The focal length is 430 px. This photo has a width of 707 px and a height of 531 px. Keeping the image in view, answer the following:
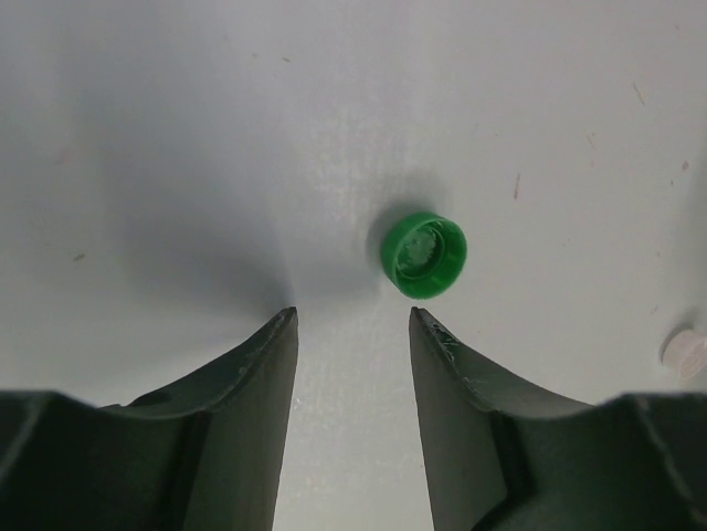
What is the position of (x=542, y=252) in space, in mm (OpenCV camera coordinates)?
(82, -7, 190)

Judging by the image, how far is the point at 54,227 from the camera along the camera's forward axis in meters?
0.11

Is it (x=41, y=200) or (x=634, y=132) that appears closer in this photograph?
(x=41, y=200)

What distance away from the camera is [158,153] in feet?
0.38

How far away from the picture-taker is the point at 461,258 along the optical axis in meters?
0.16

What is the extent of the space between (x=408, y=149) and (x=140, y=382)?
0.378ft

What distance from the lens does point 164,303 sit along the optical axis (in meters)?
0.13

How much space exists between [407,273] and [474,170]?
45 millimetres

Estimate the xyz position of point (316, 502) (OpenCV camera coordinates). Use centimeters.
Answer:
(-1.8, 10.6, 19.4)

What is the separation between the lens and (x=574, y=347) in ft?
0.76

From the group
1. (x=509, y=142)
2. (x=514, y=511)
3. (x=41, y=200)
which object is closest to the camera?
(x=514, y=511)

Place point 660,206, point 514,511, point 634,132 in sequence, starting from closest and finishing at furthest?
point 514,511 → point 634,132 → point 660,206

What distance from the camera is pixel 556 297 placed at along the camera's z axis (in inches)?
8.14

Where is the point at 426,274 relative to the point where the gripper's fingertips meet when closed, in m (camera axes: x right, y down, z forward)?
(0.028, -0.015, 0.012)

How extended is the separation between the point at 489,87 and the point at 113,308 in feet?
0.46

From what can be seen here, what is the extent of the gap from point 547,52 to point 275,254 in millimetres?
119

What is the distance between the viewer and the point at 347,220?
5.72 inches

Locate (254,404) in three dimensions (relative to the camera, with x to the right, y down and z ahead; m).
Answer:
(-0.022, 0.029, 0.091)

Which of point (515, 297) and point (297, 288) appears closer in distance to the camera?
point (297, 288)

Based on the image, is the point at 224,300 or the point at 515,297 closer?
the point at 224,300

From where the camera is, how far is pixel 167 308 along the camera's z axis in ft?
0.43

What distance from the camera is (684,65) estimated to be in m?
0.18

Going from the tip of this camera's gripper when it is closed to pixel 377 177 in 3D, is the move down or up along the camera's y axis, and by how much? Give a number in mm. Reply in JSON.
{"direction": "up", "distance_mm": 48}

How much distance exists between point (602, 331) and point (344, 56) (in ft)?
0.66

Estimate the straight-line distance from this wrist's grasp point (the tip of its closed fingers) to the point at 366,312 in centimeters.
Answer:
1.5

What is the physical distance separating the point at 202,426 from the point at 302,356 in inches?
3.90

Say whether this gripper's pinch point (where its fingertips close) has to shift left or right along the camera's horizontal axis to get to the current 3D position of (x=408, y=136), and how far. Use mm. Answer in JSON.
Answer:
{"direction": "right", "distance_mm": 19}
